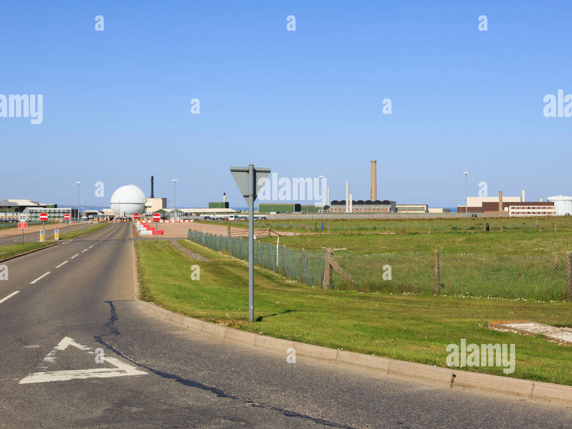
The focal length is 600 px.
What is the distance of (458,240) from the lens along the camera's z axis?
43.4 meters

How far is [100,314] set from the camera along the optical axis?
550 inches

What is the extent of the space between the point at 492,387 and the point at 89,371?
18.2 feet

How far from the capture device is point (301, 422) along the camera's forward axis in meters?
6.35

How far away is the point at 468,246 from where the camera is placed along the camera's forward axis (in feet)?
125

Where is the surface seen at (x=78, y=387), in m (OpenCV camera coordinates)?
(-2.70, 2.25, 7.79)

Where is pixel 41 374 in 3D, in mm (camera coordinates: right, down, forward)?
(-3423, 2252, 8406)

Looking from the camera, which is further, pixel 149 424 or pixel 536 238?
pixel 536 238

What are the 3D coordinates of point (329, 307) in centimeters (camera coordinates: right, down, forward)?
(105, 225, 1435)

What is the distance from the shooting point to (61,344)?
10.6m

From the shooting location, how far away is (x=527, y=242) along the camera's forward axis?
39509 millimetres

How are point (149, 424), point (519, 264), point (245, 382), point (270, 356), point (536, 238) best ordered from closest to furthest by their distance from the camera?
point (149, 424), point (245, 382), point (270, 356), point (519, 264), point (536, 238)

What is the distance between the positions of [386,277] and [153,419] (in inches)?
617

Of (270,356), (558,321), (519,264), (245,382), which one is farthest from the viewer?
(519,264)

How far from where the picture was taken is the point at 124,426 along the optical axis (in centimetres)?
622

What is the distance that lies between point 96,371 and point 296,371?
2878 mm

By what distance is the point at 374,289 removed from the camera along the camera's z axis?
1820 cm

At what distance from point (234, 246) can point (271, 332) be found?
22.0 m

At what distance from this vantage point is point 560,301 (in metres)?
15.6

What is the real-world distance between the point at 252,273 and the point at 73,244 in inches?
1537

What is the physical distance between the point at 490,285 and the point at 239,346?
1118 cm

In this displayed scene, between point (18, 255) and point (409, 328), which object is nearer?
point (409, 328)

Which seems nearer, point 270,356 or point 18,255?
point 270,356
